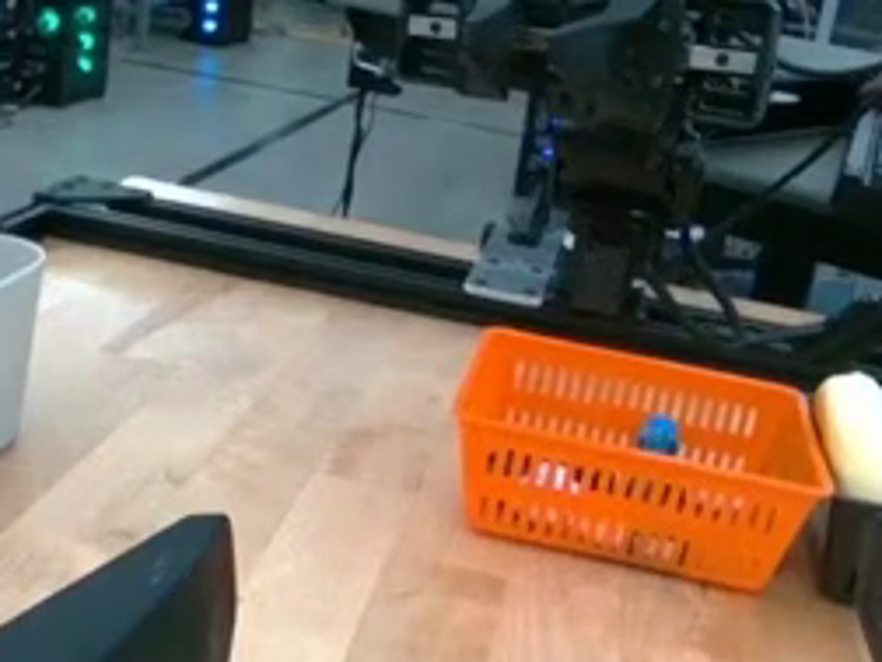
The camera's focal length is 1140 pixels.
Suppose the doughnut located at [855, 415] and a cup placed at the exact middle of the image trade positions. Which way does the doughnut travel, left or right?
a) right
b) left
b) left
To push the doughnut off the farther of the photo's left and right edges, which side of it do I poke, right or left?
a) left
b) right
b) right
